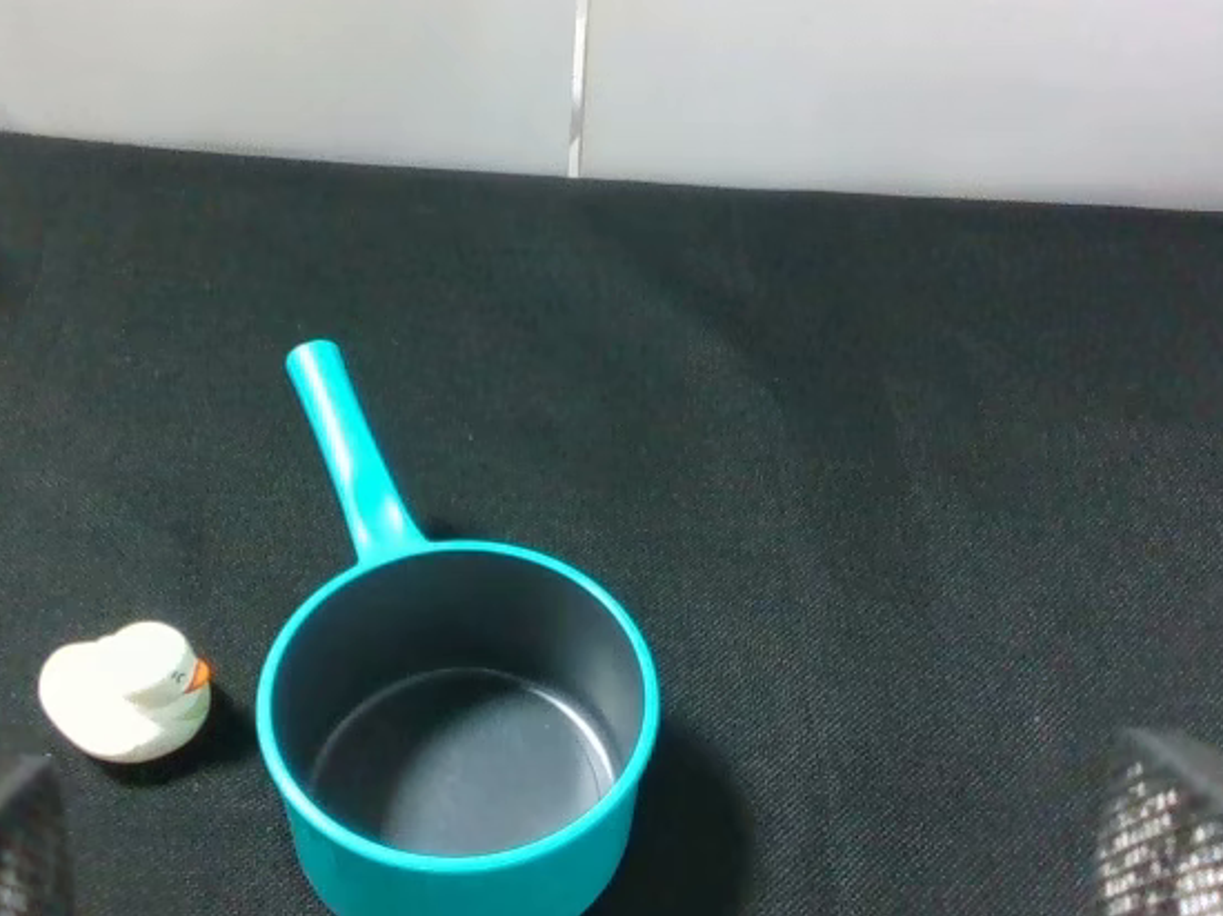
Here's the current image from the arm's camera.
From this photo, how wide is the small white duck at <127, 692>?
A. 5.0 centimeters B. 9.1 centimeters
A
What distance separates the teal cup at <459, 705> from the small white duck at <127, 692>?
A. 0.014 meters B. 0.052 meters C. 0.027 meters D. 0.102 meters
D
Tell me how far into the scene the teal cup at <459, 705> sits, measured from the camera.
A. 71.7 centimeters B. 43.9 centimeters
B
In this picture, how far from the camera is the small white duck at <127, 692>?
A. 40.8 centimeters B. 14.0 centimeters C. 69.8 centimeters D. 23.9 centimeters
A
